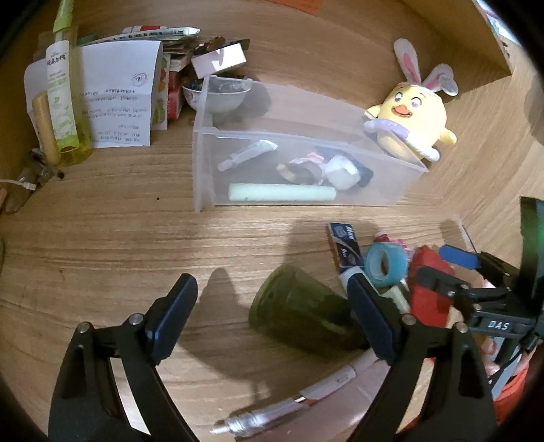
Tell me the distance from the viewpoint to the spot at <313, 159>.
15.9 centimetres, roughly.
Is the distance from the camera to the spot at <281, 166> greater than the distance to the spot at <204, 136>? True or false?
true
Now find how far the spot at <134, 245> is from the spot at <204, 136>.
My estimate is 9.9 centimetres.
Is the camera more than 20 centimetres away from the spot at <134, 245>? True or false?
false
